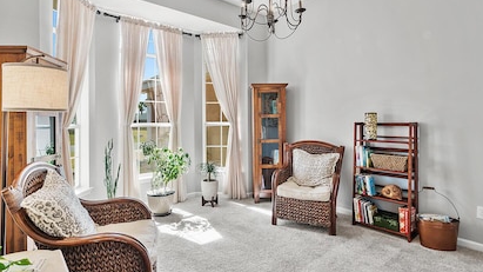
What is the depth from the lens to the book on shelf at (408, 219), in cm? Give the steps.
Opposite edges: (406, 206), (406, 235)
True span parallel to the image plane ≈ 31.1 cm
Apparent span = 235 - 206 = 29 px
Focal length ≈ 300 px
Distance = focal length * true span / apparent span = 300 * 31.1 / 29 = 321.7 cm
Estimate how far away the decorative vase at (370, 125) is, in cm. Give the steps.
Opposite edges: (371, 111), (370, 139)
True span parallel to the image plane ≈ 31.7 cm
Apparent span = sqrt((371 - 370)^2 + (139 - 111)^2) = 28 px
Distance = focal length * true span / apparent span = 300 * 31.7 / 28 = 339.6 cm
